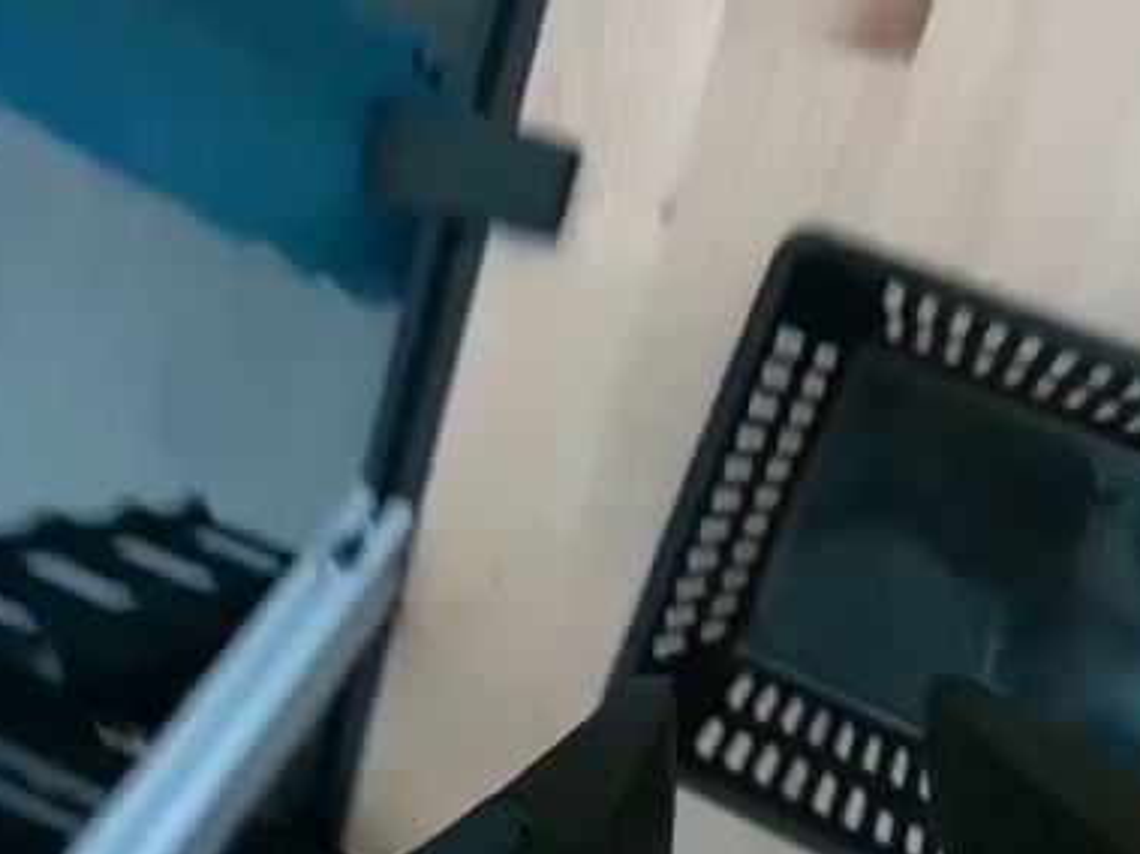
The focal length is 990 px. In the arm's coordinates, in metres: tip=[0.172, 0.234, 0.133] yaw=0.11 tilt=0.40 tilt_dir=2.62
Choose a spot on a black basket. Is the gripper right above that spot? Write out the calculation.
Black basket: at (997, 500)
Going straight down, the gripper lands at: (937, 562)
Error right in the image ≈ 0.013 m
Error up in the image ≈ 0.015 m
Image right, in the arm's axes = (cos(yaw), sin(yaw)) = (cos(0.11), sin(0.11)) = (0.994, 0.110)
Image up, in the arm's axes = (-sin(yaw), cos(yaw)) = (-0.110, 0.994)
Move = error right × image right + error up × image up = 0.013 × (0.994, 0.110) + 0.015 × (-0.110, 0.994) = (0.011, 0.016) m
Target = tip + move = (0.172, 0.234) + (0.011, 0.016) = (0.183, 0.250) m
Length of the move = √(0.011² + 0.016²) = 0.019 m
Lined up (within 0.02 m)? 0.019 < 0.02, so yes
